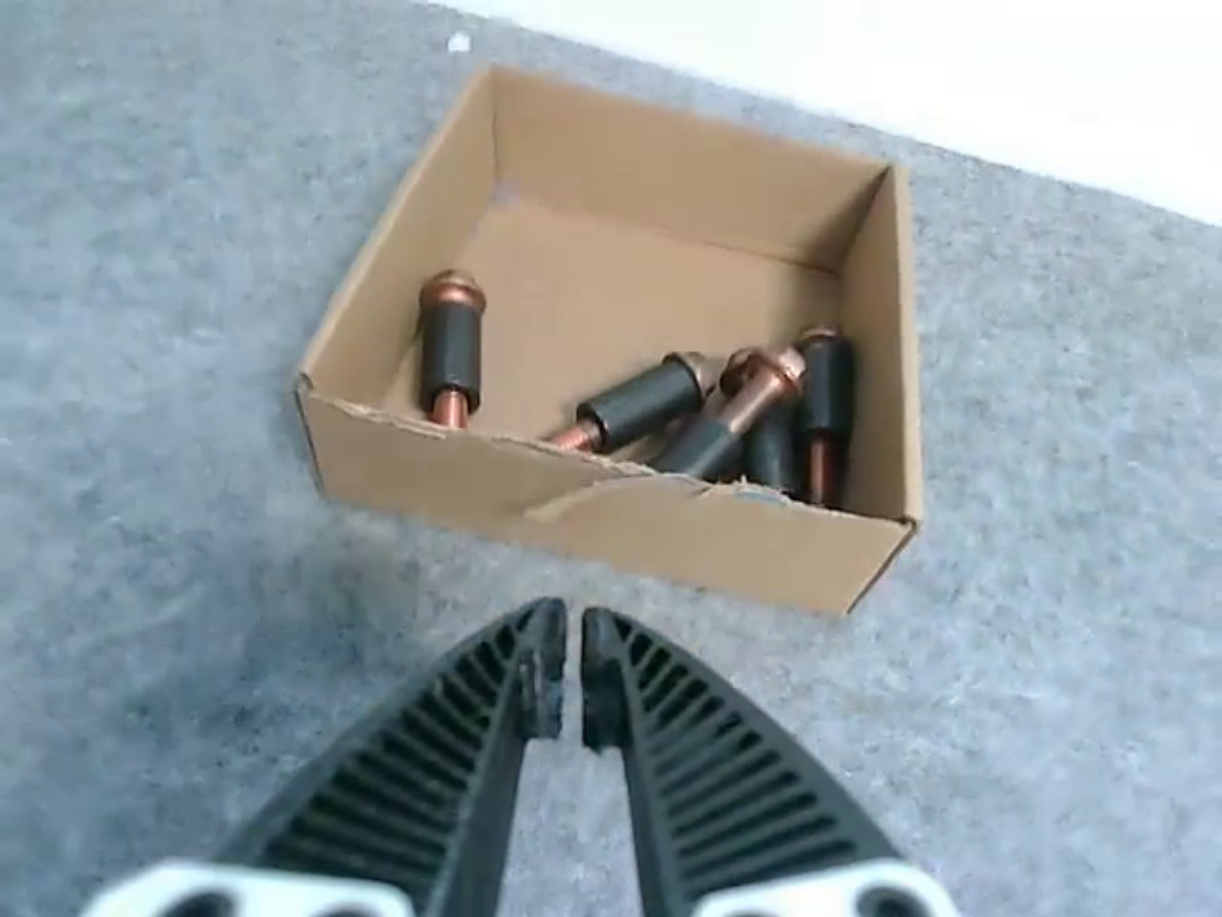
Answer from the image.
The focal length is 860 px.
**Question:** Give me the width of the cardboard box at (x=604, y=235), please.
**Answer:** about 6 inches

